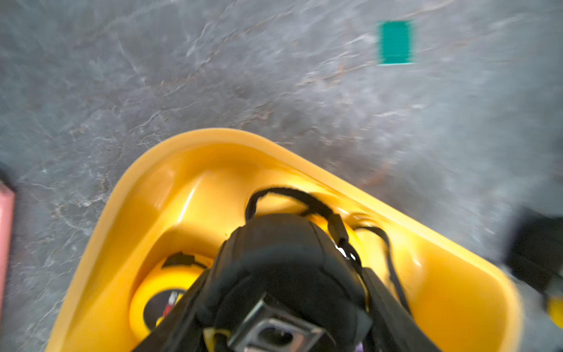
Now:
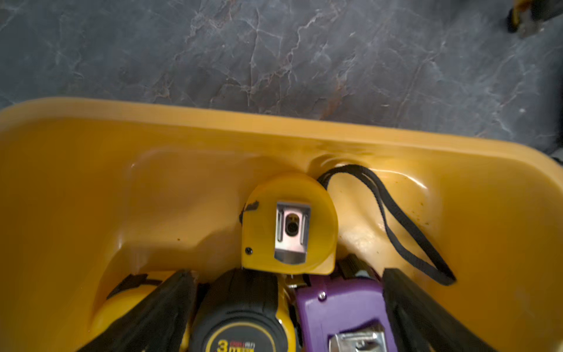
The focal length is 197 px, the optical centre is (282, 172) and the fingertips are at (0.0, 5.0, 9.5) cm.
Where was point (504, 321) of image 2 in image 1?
out of view
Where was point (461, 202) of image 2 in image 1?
[440, 283]
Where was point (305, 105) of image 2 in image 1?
[360, 170]
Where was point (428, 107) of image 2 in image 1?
[436, 205]
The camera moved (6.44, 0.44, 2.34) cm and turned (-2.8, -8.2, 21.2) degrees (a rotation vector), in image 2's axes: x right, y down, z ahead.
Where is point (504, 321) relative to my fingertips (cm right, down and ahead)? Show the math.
Same point in image 1: out of view, so can't triangulate
Depth by eye ≈ 10.1 cm
Right of the camera ≈ 11.4 cm
Down from the camera ≈ 7.2 cm
Offset = (right, down, depth) - fingertips = (11.4, 7.2, 10.1) - (0.0, 5.0, 9.5) = (11.4, 2.2, 0.6) cm
Between the fingers? no
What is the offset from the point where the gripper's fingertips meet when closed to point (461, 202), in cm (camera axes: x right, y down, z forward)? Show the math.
Same point in image 1: (440, 283)
Lens distortion: small
Corrected for the turn = (440, 283) rotated by (2.8, 8.2, -21.2) degrees = (522, 209)
Parallax in x = 522 - 461 = 61 px
Pixels from centre = 522 - 282 = 240 px
Depth = (focal length * move right - pixels from centre * move ahead) / parallax = (197 * 6.44 - 240 * 2.34) / 61 = (1268.68 - 561.6) / 61 = 707.08 / 61 = 11.6 cm
Right of the camera = (x - centre x) * depth / focal length = (461 - 282) * 11.6 / 197 = 10.5 cm
Down from the camera = (y - centre y) * depth / focal length = (202 - 172) * 11.6 / 197 = 1.8 cm
Offset = (right, down, depth) - fingertips = (10.5, 1.8, 11.6) - (0.0, 5.0, 9.5) = (10.5, -3.2, 2.1) cm
Between the fingers? no
